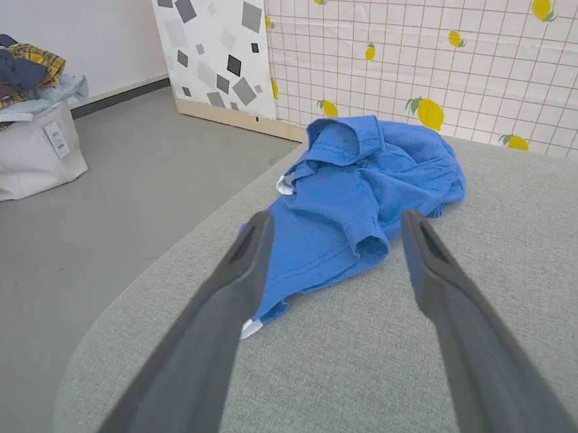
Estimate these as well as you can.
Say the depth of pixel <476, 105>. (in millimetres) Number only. 831
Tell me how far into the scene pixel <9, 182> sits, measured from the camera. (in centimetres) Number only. 106.1
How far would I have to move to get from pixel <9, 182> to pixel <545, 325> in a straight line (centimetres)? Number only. 136.0
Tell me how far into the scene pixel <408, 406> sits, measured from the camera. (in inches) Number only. 7.6
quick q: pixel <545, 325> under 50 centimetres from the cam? Yep.
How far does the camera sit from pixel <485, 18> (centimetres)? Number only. 71.1
